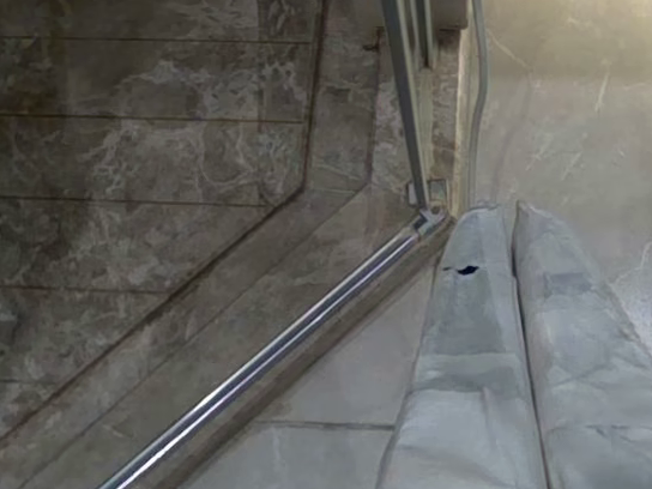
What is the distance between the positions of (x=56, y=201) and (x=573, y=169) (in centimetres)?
44.6

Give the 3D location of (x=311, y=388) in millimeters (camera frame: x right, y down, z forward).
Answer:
(-11, 119, 646)

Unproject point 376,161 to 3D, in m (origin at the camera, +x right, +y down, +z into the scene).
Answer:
(0.044, -0.070, 0.662)

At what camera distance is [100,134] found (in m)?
0.72

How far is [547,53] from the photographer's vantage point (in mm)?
698

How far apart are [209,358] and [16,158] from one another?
0.26 metres

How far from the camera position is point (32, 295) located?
0.69 metres

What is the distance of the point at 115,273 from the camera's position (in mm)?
681

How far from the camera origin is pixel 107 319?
0.67 meters

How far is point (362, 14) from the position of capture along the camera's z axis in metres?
0.65

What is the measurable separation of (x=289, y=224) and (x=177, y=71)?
0.18 m

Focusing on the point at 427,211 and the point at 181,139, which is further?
the point at 181,139

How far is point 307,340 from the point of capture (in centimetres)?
62.9

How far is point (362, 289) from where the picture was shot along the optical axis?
632 millimetres

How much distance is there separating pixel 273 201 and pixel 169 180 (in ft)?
0.30

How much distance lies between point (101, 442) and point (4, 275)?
172 millimetres

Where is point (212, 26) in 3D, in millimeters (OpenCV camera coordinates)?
(-100, -197, 738)

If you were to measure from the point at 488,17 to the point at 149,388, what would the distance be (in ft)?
1.45

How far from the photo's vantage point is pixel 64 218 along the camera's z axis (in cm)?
70.2

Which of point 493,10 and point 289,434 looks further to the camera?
point 493,10

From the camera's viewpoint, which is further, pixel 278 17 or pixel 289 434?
pixel 278 17
